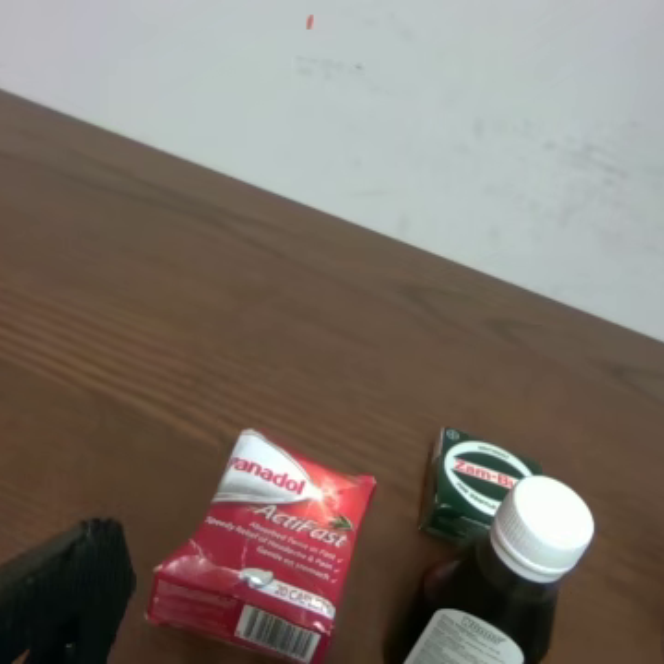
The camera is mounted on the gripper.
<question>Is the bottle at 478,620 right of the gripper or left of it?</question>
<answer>Right.</answer>
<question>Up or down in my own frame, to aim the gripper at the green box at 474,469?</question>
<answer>Down.</answer>
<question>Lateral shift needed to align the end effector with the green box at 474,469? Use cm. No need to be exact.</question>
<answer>Right 4cm.</answer>
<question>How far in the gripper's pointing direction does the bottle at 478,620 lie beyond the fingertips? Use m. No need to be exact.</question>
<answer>Approximately 0.07m.</answer>
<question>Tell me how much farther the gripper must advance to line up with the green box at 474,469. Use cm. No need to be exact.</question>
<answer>Approximately 20cm.</answer>
